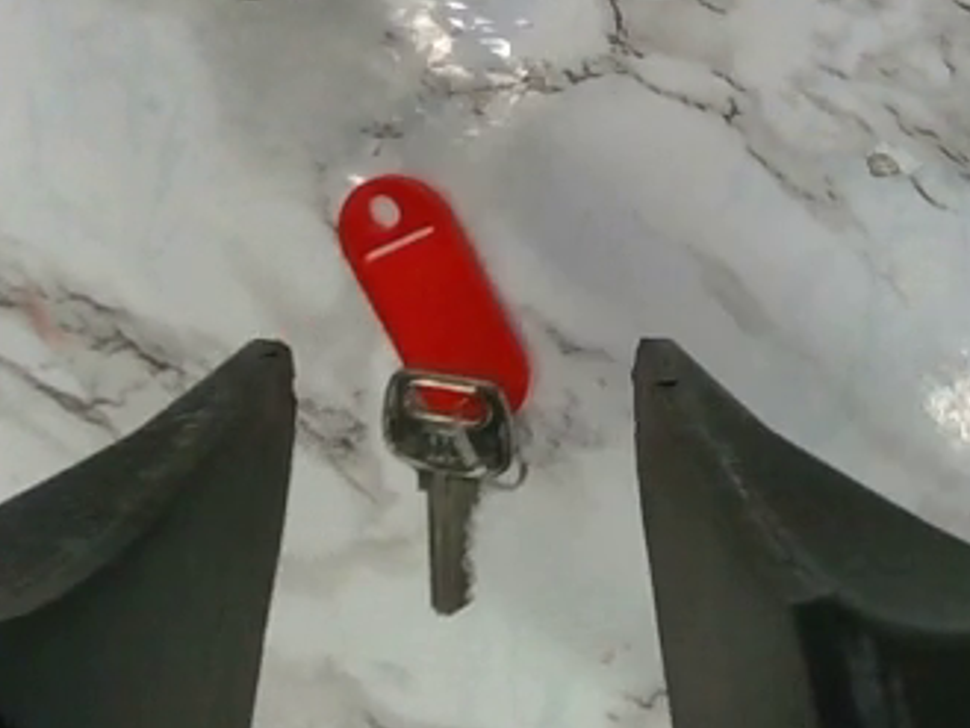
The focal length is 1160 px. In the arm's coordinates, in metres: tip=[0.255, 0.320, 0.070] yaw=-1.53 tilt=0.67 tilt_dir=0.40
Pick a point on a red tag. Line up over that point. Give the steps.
Red tag: pixel (417, 266)
Spot straight below the gripper: (552, 258)
Gap right in the image: about -0.024 m
Gap up in the image: about -0.002 m
Image right, in the arm's axes = (cos(yaw), sin(yaw)) = (cos(-1.53), sin(-1.53)) = (0.041, -0.999)
Image up, in the arm's axes = (-sin(yaw), cos(yaw)) = (0.999, 0.041)
Move = gap right * image right + gap up * image up = -0.024 * (0.041, -0.999) + (-0.002) * (0.999, 0.041) = (-0.003, 0.024) m
Goal = tip + move = (0.255, 0.320) + (-0.003, 0.024) = (0.252, 0.344) m
Distance to move = sqrt((-0.003)^2 + 0.024^2) = 0.024 m
Lined up already (within 0.02 m)? 0.024 >= 0.02, so no
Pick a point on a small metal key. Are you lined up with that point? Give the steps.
Small metal key: pixel (443, 422)
Spot straight below the gripper: (552, 258)
Gap right in the image: about -0.019 m
Gap up in the image: about -0.031 m
Image right, in the arm's axes = (cos(yaw), sin(yaw)) = (cos(-1.53), sin(-1.53)) = (0.041, -0.999)
Image up, in the arm's axes = (-sin(yaw), cos(yaw)) = (0.999, 0.041)
Move = gap right * image right + gap up * image up = -0.019 * (0.041, -0.999) + (-0.031) * (0.999, 0.041) = (-0.032, 0.018) m
Goal = tip + move = (0.255, 0.320) + (-0.032, 0.018) = (0.223, 0.338) m
Distance to move = sqrt((-0.032)^2 + 0.018^2) = 0.037 m
Lined up (within 0.02 m)? 0.037 >= 0.02, so no
